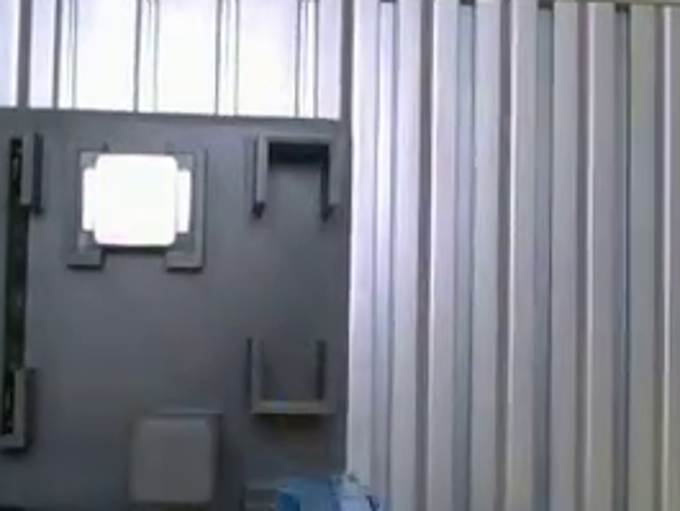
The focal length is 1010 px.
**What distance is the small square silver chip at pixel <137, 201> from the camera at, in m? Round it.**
0.46m

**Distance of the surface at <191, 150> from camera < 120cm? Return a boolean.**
true

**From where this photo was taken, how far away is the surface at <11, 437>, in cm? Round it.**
44cm

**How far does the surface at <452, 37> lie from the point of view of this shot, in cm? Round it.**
51cm

